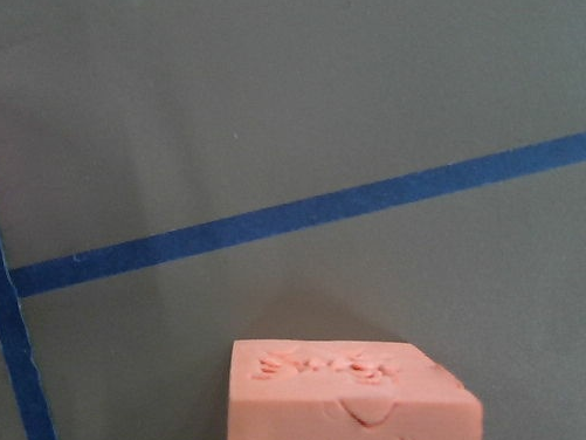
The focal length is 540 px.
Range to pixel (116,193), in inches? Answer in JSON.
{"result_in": 7.1}
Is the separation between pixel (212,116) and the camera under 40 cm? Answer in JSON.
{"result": true}
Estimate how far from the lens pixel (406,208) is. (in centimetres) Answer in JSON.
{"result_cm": 19.0}
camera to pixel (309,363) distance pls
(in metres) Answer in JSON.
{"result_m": 0.159}
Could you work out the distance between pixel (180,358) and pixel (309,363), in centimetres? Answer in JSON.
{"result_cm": 5.0}
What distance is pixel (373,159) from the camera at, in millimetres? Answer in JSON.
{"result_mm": 188}
